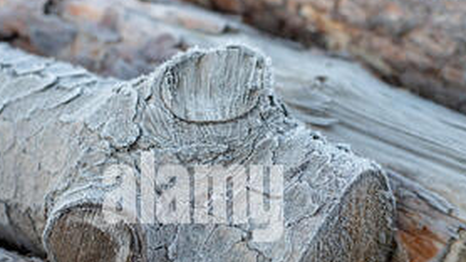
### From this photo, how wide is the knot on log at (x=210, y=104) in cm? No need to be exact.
10 centimeters

